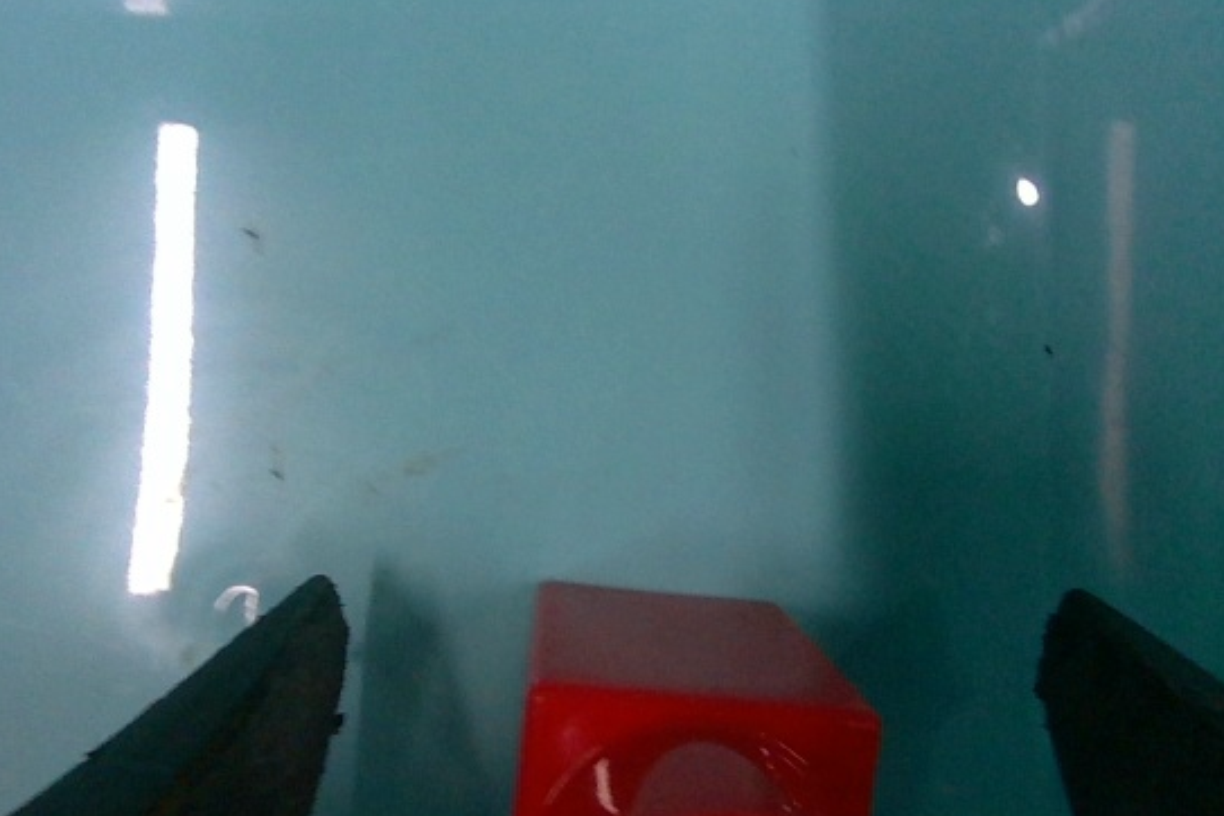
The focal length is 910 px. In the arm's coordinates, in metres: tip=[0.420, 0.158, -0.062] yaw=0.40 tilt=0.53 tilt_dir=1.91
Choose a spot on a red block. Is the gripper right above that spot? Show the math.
Red block: pixel (686, 749)
Going straight down, the gripper lands at: (684, 618)
Error right in the image ~ -0.003 m
Error up in the image ~ -0.006 m
Image right, in the arm's axes = (cos(yaw), sin(yaw)) = (cos(0.40), sin(0.40)) = (0.921, 0.389)
Image up, in the arm's axes = (-sin(yaw), cos(yaw)) = (-0.389, 0.921)
Move = error right * image right + error up * image up = -0.003 * (0.921, 0.389) + (-0.006) * (-0.389, 0.921) = (0.000, -0.007) m
New position = tip + move = (0.420, 0.158) + (0.000, -0.007) = (0.420, 0.151) m
Distance to move = sqrt(0.000**2 + (-0.007)**2) = 0.007 m
Lined up (within 0.02 m)? 0.007 < 0.02, so yes
